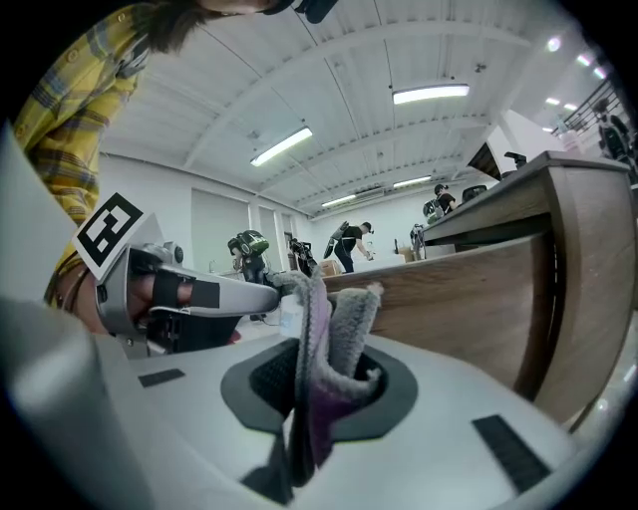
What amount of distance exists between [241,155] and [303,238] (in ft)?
11.758

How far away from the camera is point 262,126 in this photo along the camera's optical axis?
72.43 inches

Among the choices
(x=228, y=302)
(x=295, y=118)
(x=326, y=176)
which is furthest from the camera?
(x=326, y=176)

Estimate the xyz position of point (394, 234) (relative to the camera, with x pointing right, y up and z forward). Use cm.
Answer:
(252.6, 79.4, 511.4)

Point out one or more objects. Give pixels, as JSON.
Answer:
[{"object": "panel", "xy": [469, 299]}]

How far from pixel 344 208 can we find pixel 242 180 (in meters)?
3.574

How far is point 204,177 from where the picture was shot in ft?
8.145

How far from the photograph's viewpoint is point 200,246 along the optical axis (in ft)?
8.190

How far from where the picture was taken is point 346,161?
3305 millimetres

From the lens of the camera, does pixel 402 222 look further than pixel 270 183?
Yes

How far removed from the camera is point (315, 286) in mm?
79

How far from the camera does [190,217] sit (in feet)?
7.394

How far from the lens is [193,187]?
229.7 cm

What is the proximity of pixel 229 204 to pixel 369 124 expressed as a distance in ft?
11.294

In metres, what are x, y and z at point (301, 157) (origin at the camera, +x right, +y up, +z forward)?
(-0.486, 2.132, 2.893)

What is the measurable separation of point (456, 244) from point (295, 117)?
106.29 inches

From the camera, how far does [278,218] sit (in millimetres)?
4715

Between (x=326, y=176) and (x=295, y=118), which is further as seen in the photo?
(x=326, y=176)
